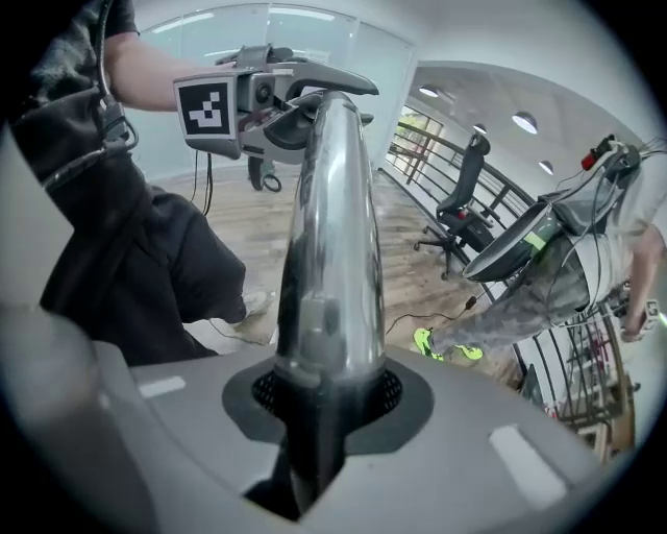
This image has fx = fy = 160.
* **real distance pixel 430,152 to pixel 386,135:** 82 cm
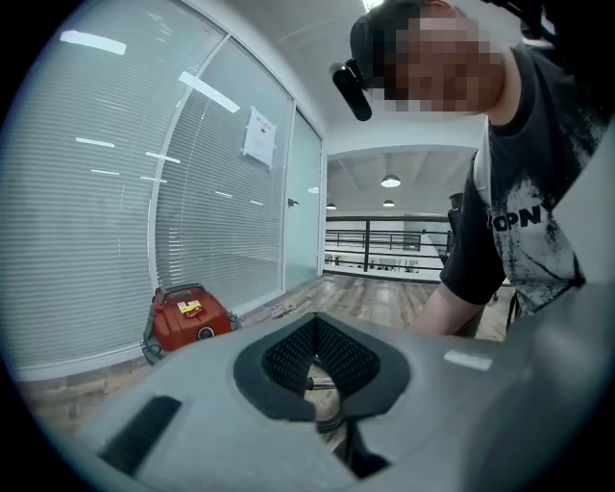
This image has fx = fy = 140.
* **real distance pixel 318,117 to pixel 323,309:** 279 cm
